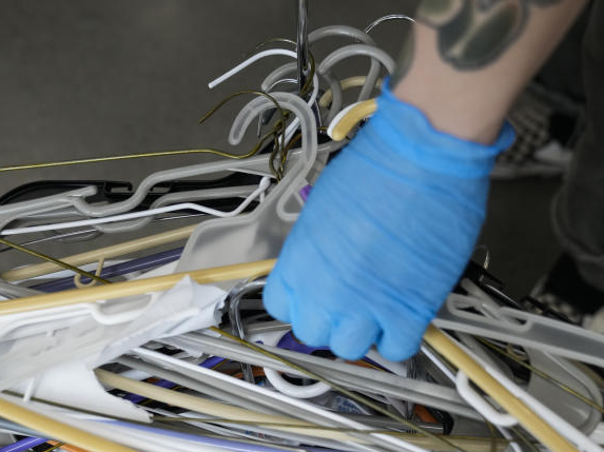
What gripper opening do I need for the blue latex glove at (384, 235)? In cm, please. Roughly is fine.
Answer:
9 cm
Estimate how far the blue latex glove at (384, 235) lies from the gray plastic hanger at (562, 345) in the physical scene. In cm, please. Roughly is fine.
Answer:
11 cm
